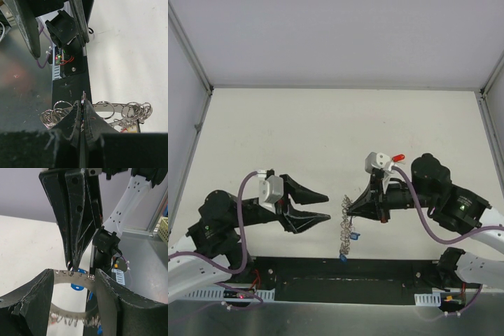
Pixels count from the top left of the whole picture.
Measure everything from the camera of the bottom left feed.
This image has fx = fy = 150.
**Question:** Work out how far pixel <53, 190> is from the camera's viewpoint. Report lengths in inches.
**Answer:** 7.3 inches.

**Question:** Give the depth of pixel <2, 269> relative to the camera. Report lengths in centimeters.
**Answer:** 51.2 centimeters.

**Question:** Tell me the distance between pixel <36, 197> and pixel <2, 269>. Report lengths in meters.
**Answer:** 0.432 meters.

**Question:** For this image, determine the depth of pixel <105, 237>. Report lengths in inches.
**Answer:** 19.6 inches.

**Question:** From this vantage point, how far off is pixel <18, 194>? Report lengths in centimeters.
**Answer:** 76.7 centimeters.

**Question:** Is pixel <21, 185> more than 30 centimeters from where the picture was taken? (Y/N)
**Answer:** Y.

